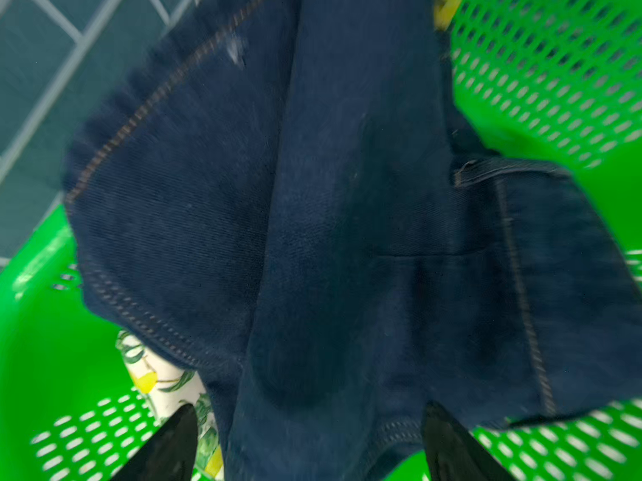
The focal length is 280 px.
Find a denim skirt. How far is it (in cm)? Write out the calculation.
Location: (350, 215)
Edge pixels: (71, 226), (606, 226)
Apparent size = 606 - 71 = 535 px
Actual size ≈ 23.3 cm
Distance from the camera = focal length × actual size / apparent size = 280 × 23.3 / 535 = 12.2 cm
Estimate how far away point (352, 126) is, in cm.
10.7
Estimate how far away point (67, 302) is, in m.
0.18
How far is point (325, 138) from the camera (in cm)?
10.5
